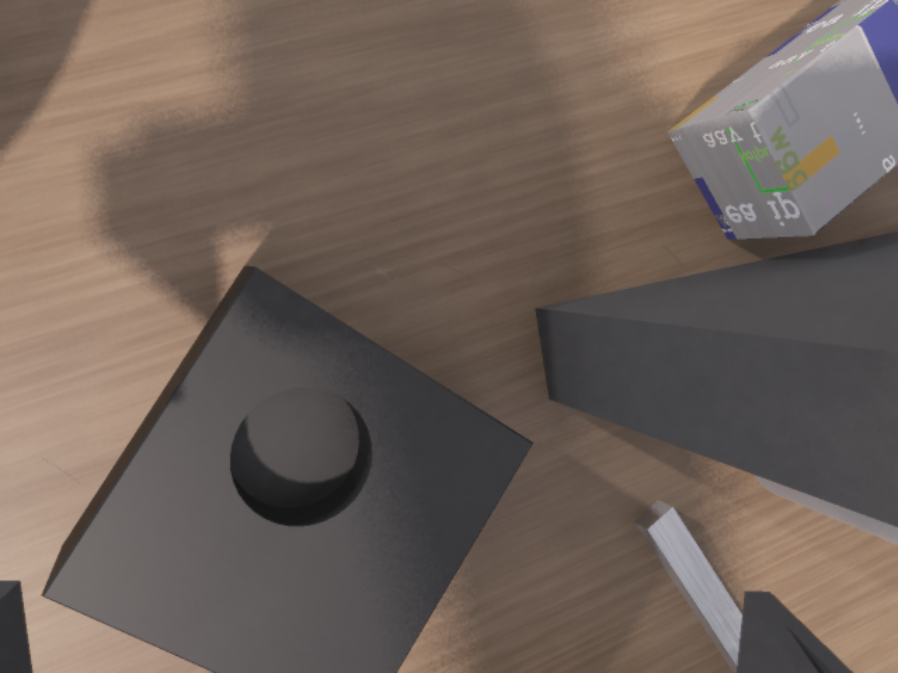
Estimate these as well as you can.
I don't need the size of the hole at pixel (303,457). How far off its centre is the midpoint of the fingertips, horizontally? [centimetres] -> 0.5
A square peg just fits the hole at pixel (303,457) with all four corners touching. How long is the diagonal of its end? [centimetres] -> 3.0
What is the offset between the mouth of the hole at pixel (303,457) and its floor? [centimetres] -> 1.4
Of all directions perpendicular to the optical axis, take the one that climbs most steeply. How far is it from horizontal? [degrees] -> 19
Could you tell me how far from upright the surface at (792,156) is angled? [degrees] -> 90
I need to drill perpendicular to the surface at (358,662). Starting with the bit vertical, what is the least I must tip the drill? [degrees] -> 0
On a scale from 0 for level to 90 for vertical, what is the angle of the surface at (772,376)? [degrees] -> 90
